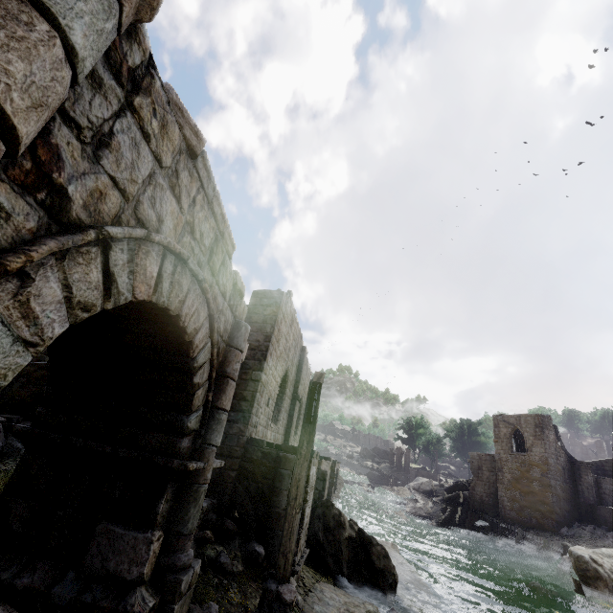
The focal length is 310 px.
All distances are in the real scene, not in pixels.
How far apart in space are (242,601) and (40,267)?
7708mm

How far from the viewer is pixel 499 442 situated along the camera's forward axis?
124 ft

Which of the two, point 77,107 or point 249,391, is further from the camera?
point 249,391

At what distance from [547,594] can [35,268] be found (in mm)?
26843

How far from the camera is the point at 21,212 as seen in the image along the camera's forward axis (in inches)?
75.4

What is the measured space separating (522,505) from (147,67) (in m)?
45.9

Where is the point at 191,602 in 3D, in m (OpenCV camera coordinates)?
(-2.13, 5.46, 5.64)

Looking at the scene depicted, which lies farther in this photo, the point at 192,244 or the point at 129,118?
the point at 192,244

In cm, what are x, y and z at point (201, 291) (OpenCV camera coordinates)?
(-160, -23, 466)

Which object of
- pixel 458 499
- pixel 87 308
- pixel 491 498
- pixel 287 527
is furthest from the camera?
pixel 458 499

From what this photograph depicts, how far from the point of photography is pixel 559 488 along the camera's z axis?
31859 mm

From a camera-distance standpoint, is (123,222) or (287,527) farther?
(287,527)

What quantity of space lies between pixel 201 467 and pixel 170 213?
427 centimetres

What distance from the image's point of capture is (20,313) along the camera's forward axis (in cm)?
199

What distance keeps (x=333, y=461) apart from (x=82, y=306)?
90.4ft

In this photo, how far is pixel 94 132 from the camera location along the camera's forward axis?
7.67 ft

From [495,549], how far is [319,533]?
26.3m

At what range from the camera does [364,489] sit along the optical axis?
45.1m

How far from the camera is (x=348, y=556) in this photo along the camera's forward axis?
468 inches

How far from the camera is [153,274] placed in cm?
334

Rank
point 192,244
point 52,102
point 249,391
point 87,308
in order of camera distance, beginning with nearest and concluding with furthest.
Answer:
point 52,102
point 87,308
point 192,244
point 249,391

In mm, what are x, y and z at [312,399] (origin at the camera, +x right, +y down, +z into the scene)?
(127, 1901, 6238)

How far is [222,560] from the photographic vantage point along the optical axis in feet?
23.2
